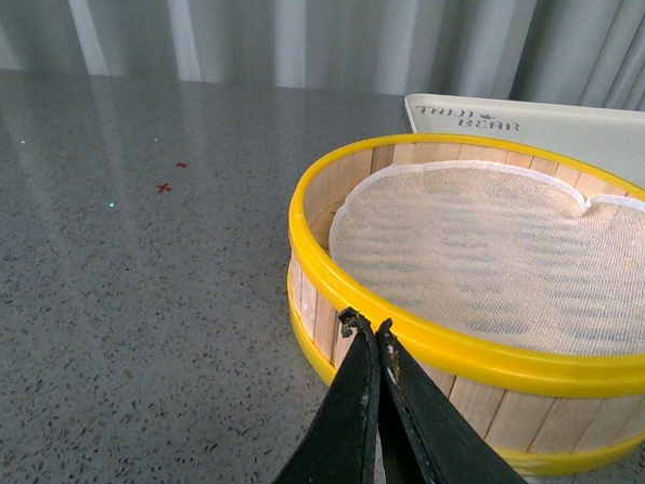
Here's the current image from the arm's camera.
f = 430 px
Which lies at a shorter distance from the camera: the surface at 392,20 or the surface at 117,143?
The surface at 117,143.

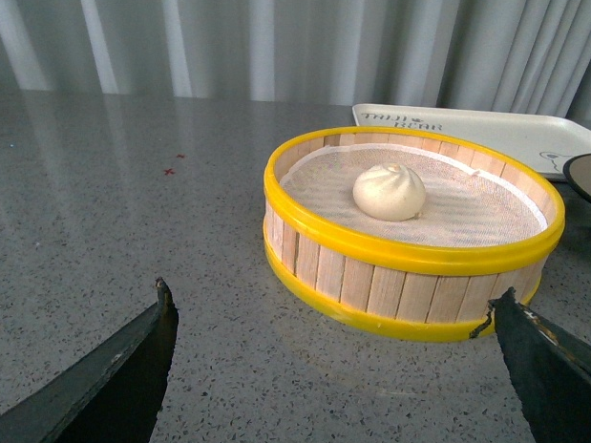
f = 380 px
Which lies at a shorter distance from the camera: the surface at 90,323 or the surface at 106,111?
The surface at 90,323.

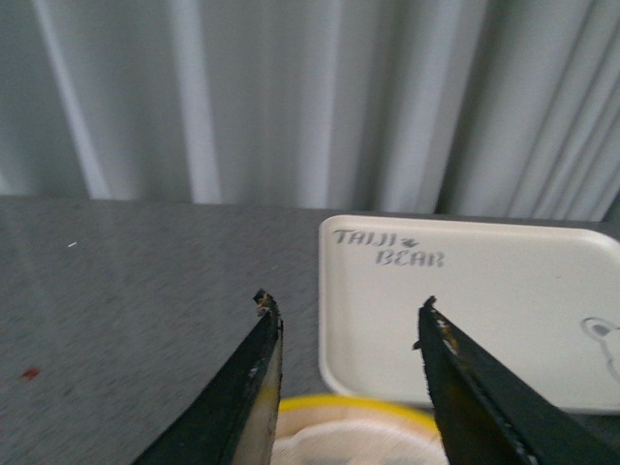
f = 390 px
Which lies at a shorter distance from the camera: the surface at 76,245 or the surface at 175,155?
The surface at 76,245.

